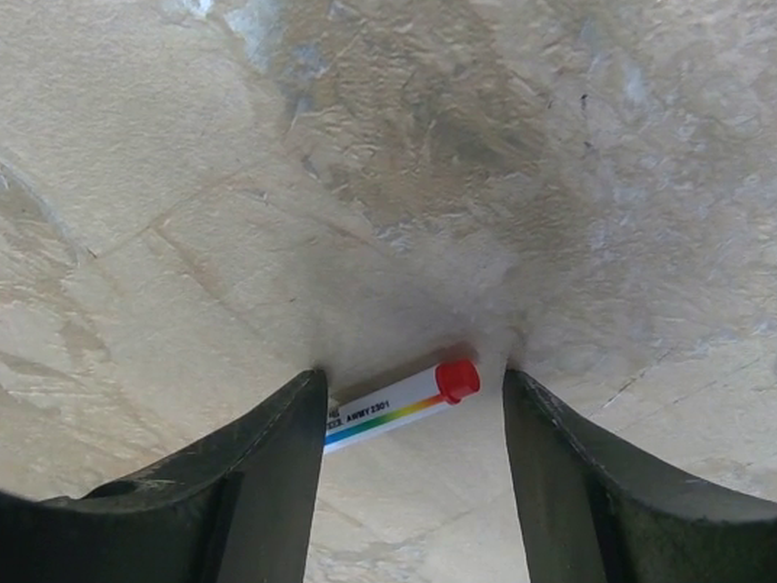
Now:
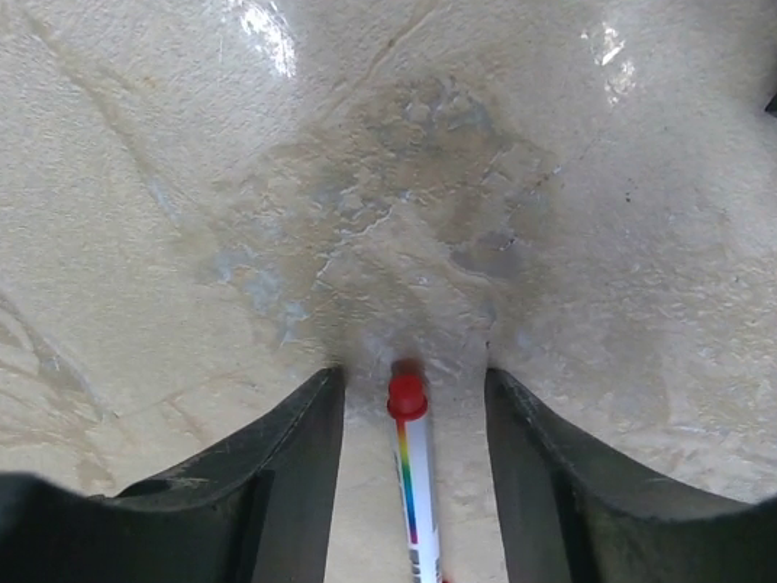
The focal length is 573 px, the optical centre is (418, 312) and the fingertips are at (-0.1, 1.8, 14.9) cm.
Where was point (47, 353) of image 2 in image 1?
out of view
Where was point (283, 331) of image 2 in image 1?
[294, 99]
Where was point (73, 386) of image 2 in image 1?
[31, 213]
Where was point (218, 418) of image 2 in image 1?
[220, 250]
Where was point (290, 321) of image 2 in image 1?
[303, 80]
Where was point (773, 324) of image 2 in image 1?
out of view
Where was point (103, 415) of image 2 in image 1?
[78, 255]
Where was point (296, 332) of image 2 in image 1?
[312, 100]
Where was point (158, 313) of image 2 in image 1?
[121, 82]
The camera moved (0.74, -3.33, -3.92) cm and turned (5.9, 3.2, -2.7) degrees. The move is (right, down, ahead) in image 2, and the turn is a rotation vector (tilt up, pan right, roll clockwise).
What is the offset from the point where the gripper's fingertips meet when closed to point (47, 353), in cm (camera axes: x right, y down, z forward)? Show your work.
Same point in image 1: out of view, so can't triangulate
Depth by eye ≈ 14.9 cm
Right of the camera ≈ -9.8 cm
Down from the camera ≈ 1.1 cm
From the fingertips = (right, down, depth) − fingertips = (-9.8, 1.1, 14.9) − (-0.1, 1.8, 14.9) = (-9.7, -0.7, 0.0) cm
If I closed now, would that point be between the fingertips? no
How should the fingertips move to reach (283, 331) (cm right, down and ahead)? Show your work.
Same point in image 1: (294, 99)
Lens distortion: small
With the camera's turn undone = (294, 99) rotated by (-5.9, -3.2, 2.7) degrees = (273, 155)
Parallax in y = 155 − 331 = -176 px
Pixels from centre = 155 − 312 = -157 px
Depth = (focal length × move down − pixels from centre × move ahead) ÷ parallax = (573 × (-3.33) − (-157) × (-3.92)) ÷ (-176) = (-1908.09 − 615.44) ÷ (-176) = -2523.53 ÷ (-176) = 14.3 cm
Right of the camera = (x − centre x) × depth ÷ focal length = (283 − 418) × 14.3 ÷ 573 = -3.4 cm
Down from the camera = (y − centre y) × depth ÷ focal length = (331 − 312) × 14.3 ÷ 573 = 0.5 cm
From the fingertips = (right, down, depth) − fingertips = (-3.4, 0.5, 14.3) − (-0.1, 1.8, 14.9) = (-3.3, -1.3, -0.6) cm
If I closed now, would that point be between the fingertips? maybe
